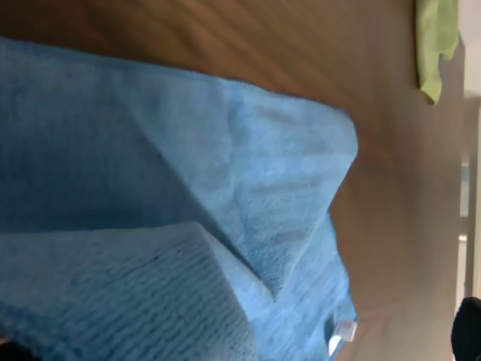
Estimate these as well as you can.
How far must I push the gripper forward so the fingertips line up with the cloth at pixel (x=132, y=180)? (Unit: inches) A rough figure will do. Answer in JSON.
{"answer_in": 3}

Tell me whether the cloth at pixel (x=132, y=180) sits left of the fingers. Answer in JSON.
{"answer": true}

